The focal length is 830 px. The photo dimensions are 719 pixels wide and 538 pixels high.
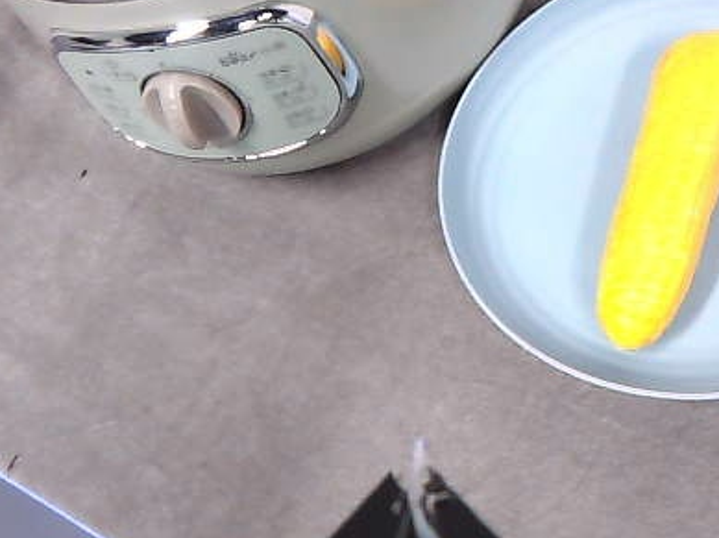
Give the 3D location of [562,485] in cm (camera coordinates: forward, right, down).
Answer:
(31.0, 7.8, 8.3)

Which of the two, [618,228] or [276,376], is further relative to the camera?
[276,376]

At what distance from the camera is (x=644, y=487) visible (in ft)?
0.984

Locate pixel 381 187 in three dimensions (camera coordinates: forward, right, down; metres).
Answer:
(0.399, 0.011, -0.039)

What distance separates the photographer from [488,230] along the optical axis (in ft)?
1.181

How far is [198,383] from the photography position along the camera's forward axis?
386 mm

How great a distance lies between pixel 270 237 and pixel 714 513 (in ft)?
0.761

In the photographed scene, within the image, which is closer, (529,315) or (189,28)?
(189,28)

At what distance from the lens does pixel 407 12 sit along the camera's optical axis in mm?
332

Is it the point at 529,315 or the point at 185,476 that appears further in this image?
the point at 185,476

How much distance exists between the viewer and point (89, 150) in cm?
47.4

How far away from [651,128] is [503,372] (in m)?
0.112

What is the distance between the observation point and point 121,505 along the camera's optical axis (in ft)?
1.220

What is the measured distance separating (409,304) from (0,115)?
290 mm

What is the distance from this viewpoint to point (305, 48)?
0.318m

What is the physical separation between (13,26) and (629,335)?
1.402 ft

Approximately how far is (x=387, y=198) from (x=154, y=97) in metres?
0.113

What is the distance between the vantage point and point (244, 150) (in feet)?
1.193

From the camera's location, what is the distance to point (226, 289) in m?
0.404

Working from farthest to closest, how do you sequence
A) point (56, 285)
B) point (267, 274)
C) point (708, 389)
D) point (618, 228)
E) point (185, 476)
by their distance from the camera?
point (56, 285) > point (267, 274) > point (185, 476) > point (618, 228) > point (708, 389)

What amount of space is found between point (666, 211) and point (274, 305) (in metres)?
0.180

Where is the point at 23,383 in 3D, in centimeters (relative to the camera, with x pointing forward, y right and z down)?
(42.0, -16.5, 5.7)

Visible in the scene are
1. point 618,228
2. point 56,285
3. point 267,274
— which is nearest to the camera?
point 618,228
